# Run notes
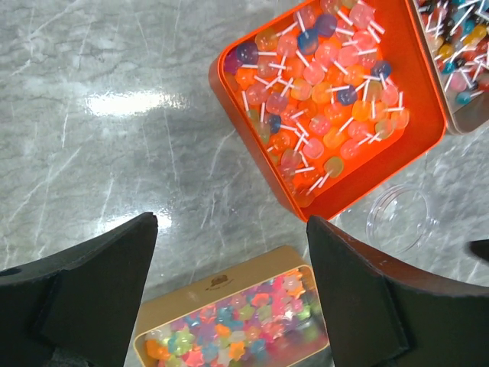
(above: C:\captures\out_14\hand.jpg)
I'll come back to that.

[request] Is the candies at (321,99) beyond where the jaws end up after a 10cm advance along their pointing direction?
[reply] yes
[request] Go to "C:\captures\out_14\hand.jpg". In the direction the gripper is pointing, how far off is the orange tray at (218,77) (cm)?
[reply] Something like 14.8cm.
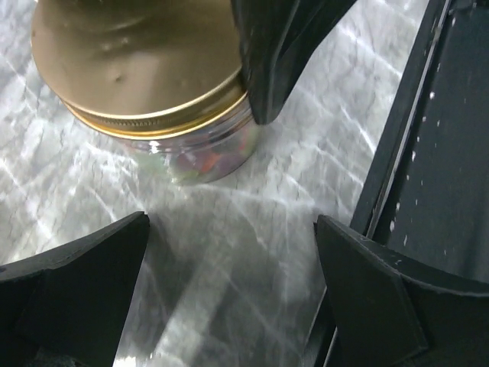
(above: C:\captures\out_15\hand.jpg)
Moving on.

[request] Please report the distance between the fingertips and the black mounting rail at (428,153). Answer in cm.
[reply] About 11.4cm from the black mounting rail at (428,153).
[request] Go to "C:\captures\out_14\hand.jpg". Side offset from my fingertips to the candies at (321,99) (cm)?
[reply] About 8.6cm right.
